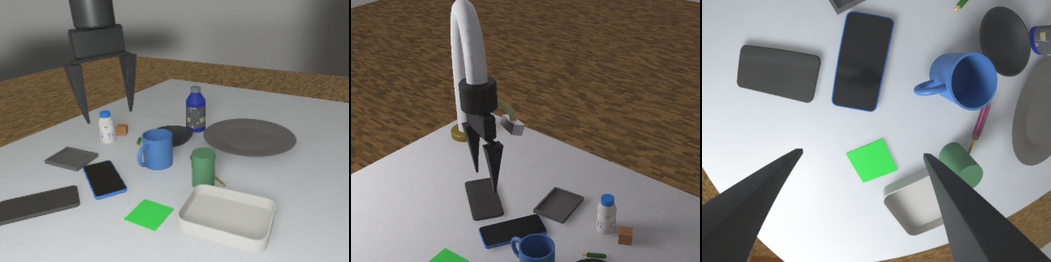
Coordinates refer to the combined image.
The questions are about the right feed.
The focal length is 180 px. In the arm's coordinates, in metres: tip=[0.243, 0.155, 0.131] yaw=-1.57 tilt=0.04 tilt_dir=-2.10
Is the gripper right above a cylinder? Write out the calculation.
Cylinder: at (961, 163)
Going straight down, the gripper lands at: (867, 101)
Error right in the image ≈ 0.142 m
Error up in the image ≈ -0.075 m
Image right, in the arm's axes = (cos(yaw), sin(yaw)) = (cos(-1.57), sin(-1.57)) = (0.001, -1.000)
Image up, in the arm's axes = (-sin(yaw), cos(yaw)) = (1.000, 0.001)
Move = error right × image right + error up × image up = 0.142 × (0.001, -1.000) + (-0.075) × (1.000, 0.001) = (-0.075, -0.142) m
Target = tip + move = (0.243, 0.155) + (-0.075, -0.142) = (0.168, 0.013) m
Distance to move = √((-0.075)² + (-0.142)²) = 0.161 m
Lined up (within 0.02 m)? 0.161 ≥ 0.02, so no
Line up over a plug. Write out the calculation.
Plug: at (960, 5)
Going straight down, the gripper lands at: (867, 101)
Error right in the image ≈ 0.139 m
Error up in the image ≈ 0.165 m
Image right, in the arm's axes = (cos(yaw), sin(yaw)) = (cos(-1.57), sin(-1.57)) = (0.001, -1.000)
Image up, in the arm's axes = (-sin(yaw), cos(yaw)) = (1.000, 0.001)
Move = error right × image right + error up × image up = 0.139 × (0.001, -1.000) + 0.165 × (1.000, 0.001) = (0.165, -0.139) m
Target = tip + move = (0.243, 0.155) + (0.165, -0.139) = (0.408, 0.016) m
Distance to move = √(0.165² + (-0.139)²) = 0.216 m
Lined up already (within 0.02 m)? 0.216 ≥ 0.02, so no
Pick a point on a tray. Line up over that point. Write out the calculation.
Tray: at (913, 203)
Going straight down, the gripper lands at: (867, 101)
Error right in the image ≈ 0.098 m
Error up in the image ≈ -0.215 m
Image right, in the arm's axes = (cos(yaw), sin(yaw)) = (cos(-1.57), sin(-1.57)) = (0.001, -1.000)
Image up, in the arm's axes = (-sin(yaw), cos(yaw)) = (1.000, 0.001)
Move = error right × image right + error up × image up = 0.098 × (0.001, -1.000) + (-0.215) × (1.000, 0.001) = (-0.215, -0.098) m
Target = tip + move = (0.243, 0.155) + (-0.215, -0.098) = (0.028, 0.057) m
Distance to move = √((-0.215)² + (-0.098)²) = 0.236 m
Lined up already (within 0.02 m)? 0.236 ≥ 0.02, so no
